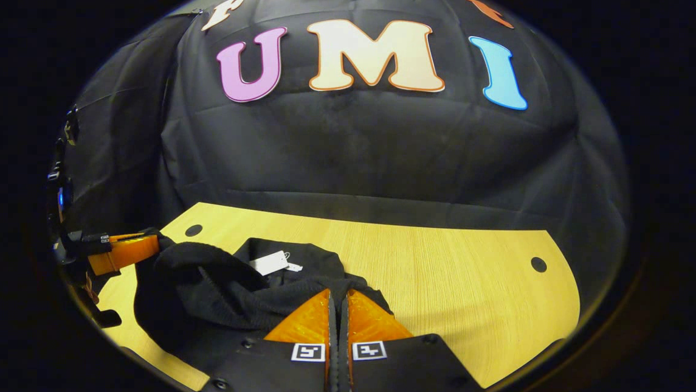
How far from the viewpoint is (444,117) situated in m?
0.494

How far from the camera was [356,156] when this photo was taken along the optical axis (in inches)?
21.78

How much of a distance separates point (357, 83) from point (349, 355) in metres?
0.593

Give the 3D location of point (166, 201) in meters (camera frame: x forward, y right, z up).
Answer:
(0.588, -0.768, 0.002)

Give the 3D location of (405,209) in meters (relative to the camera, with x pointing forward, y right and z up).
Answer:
(0.618, 0.182, -0.045)

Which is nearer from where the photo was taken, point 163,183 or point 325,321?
point 325,321

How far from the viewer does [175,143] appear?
1.662 ft

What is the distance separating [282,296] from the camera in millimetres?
149

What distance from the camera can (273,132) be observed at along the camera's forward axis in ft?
1.709

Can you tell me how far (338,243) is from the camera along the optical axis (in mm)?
343

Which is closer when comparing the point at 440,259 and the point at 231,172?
the point at 440,259

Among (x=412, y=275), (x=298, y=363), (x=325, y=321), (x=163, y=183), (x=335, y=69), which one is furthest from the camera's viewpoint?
(x=163, y=183)

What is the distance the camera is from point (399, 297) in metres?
0.223

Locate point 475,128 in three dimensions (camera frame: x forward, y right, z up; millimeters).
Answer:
(489, 389, 245)

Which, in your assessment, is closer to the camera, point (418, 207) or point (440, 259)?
point (440, 259)

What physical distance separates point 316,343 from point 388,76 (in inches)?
24.22

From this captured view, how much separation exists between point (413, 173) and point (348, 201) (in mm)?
220

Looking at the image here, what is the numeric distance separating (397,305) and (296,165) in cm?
48.3

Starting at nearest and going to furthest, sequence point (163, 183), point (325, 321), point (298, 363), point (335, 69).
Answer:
1. point (298, 363)
2. point (325, 321)
3. point (335, 69)
4. point (163, 183)

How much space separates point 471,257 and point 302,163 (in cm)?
49.4

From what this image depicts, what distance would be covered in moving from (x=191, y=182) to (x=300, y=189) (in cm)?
44.0

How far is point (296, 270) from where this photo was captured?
0.901ft

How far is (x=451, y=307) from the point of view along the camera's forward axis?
7.80 inches
